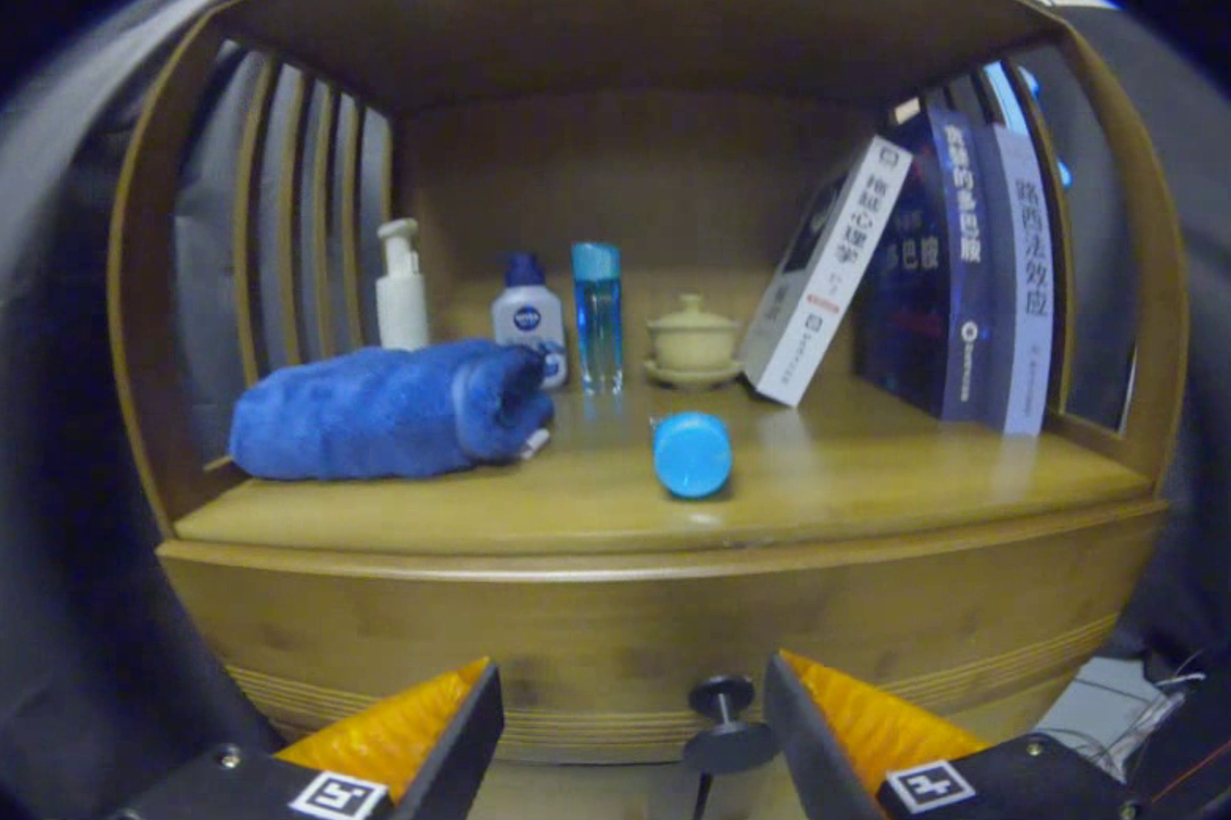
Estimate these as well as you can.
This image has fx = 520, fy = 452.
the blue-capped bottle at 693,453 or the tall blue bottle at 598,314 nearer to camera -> The nearer one is the blue-capped bottle.
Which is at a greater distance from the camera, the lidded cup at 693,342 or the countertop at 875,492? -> The lidded cup is further away.
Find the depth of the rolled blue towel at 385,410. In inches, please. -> Approximately 8.5 inches.
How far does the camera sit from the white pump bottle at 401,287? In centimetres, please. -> Looks like 36.5 centimetres.
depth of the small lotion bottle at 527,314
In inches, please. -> It's 16.1 inches away.
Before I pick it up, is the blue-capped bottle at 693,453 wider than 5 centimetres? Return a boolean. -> false
